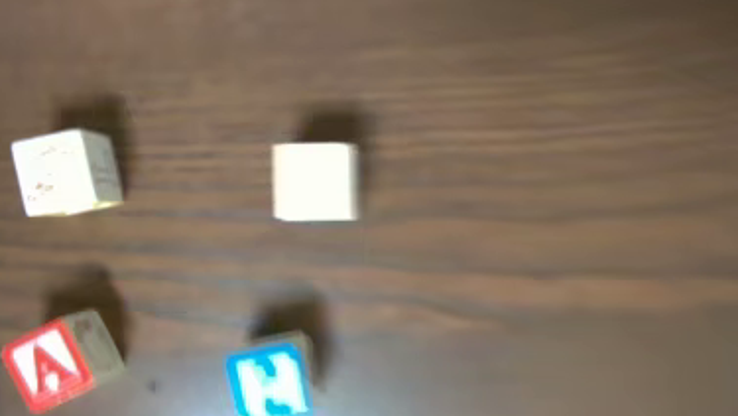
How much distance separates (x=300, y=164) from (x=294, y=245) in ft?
0.15

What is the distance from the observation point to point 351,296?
0.29 meters

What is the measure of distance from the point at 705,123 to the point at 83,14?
283mm

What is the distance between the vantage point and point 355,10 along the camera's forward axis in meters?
0.29

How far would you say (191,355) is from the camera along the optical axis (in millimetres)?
292

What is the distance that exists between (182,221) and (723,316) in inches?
9.85

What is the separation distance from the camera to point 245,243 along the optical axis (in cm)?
29.2

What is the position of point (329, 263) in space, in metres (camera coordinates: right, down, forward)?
(-0.017, 0.025, 0.290)

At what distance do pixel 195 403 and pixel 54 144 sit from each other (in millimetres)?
127

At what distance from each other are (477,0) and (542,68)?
0.04m

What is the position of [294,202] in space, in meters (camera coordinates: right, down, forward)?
(-0.030, -0.002, 0.261)

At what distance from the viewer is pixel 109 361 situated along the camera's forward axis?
28.1cm

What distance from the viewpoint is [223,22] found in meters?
0.29

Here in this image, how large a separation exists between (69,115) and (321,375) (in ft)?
0.54

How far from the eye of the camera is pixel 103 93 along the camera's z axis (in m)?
0.30

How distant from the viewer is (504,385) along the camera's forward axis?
285 millimetres

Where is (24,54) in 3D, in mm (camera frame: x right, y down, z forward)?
(-154, -68, 298)

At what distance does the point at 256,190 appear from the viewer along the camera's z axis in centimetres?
29.2
